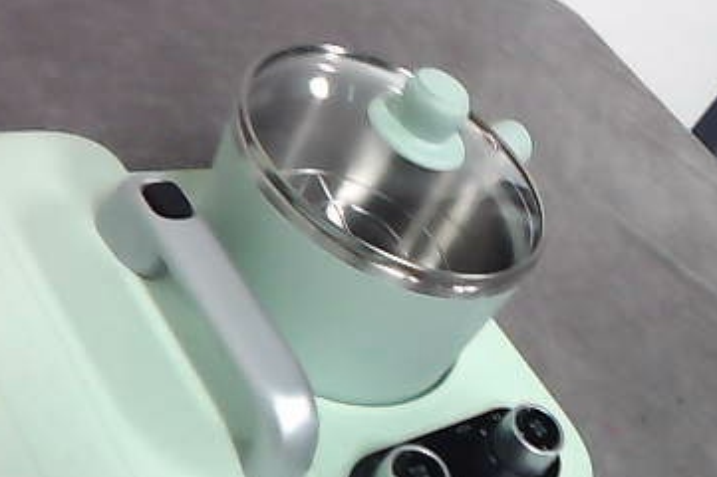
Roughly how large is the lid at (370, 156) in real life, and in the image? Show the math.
Physical size ~ 15.5 cm
Endpoints: (241, 105), (541, 225)
Apparent size = sqrt((541 - 241)**2 + (225 - 105)**2) = 323 px
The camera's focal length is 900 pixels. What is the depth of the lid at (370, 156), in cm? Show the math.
Distance = focal length * physical size / apparent size = 900 * 15.5 / 323 = 43.2 cm
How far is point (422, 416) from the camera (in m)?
0.45
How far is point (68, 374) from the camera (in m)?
0.33
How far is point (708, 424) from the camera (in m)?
0.67
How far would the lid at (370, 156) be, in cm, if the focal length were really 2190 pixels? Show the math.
Distance = focal length * physical size / apparent size = 2190 * 15.5 / 323 = 105.1 cm
